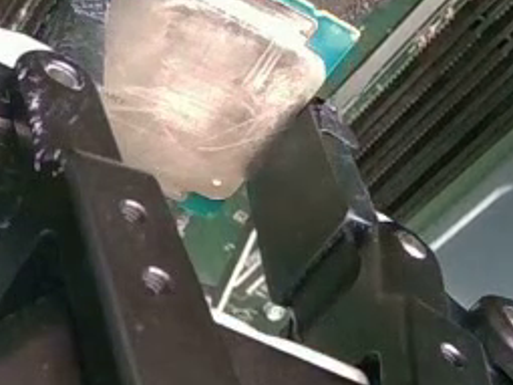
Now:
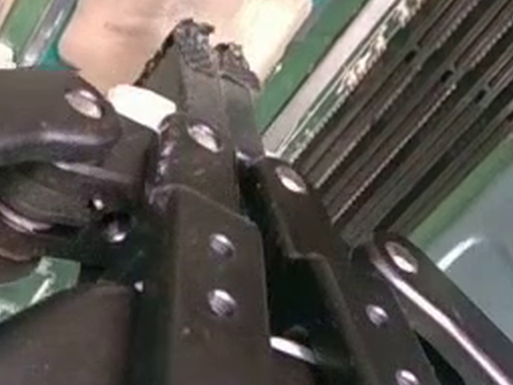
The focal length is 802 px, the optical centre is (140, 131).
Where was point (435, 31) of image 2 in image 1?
[498, 5]
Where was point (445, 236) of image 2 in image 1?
[486, 182]
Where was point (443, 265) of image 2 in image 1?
[480, 208]
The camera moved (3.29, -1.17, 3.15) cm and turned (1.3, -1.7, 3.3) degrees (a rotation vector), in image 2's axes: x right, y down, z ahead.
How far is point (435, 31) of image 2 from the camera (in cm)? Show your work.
Match in image 1: (498, 5)
Lens distortion: small
With the camera's turn undone = (498, 5) rotated by (-1.3, 1.7, -3.3) degrees = (518, 1)
Disparity in x = 518 − 435 = 83 px
Pixels from centre = 518 − 140 = 378 px
Depth = (focal length × move right − pixels from centre × move ahead) ÷ disparity = (802 × 3.29 − 378 × 3.15) ÷ 83 = (2638.58 − 1190.7) ÷ 83 = 1447.88 ÷ 83 = 17.4 cm
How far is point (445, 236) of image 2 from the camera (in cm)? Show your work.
Match in image 1: (486, 182)
Lens distortion: small
With the camera's turn undone = (486, 182) rotated by (-1.3, 1.7, -3.3) degrees = (518, 180)
Disparity in x = 518 − 445 = 73 px
Pixels from centre = 518 − 140 = 378 px
Depth = (focal length × move right − pixels from centre × move ahead) ÷ disparity = (802 × 3.29 − 378 × 3.15) ÷ 73 = (2638.58 − 1190.7) ÷ 73 = 1447.88 ÷ 73 = 19.8 cm
